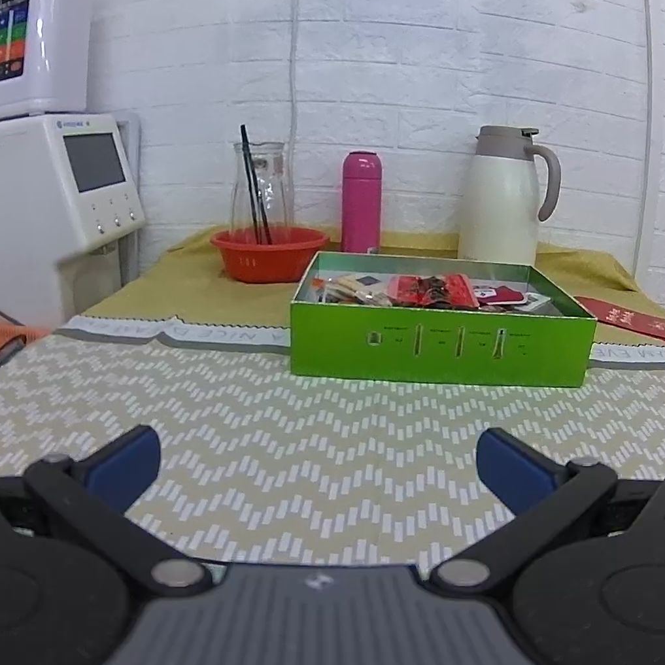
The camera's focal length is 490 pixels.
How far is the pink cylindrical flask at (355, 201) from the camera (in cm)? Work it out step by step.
True size: about 6.4 cm
Opposite edges: (340, 201), (381, 202)
Size in pixels = sqrt((381 - 340)^2 + (202 - 201)^2) = 41 px
Depth = focal length * true size / size in pixels = 490 * 6.4 / 41 = 76.5 cm
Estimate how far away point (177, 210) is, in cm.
86.4
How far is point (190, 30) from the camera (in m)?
0.75
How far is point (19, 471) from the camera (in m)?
0.27
